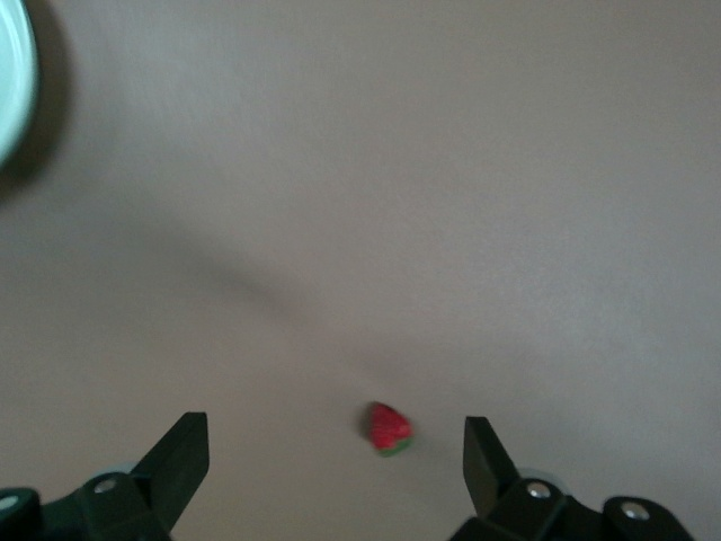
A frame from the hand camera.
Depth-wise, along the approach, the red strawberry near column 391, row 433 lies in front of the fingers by 150 millimetres.
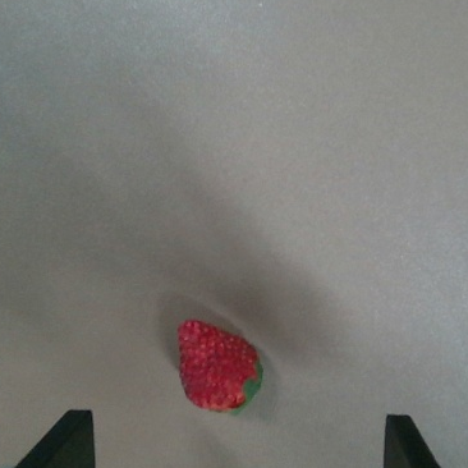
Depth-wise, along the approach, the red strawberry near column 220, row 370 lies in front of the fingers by 26 millimetres.
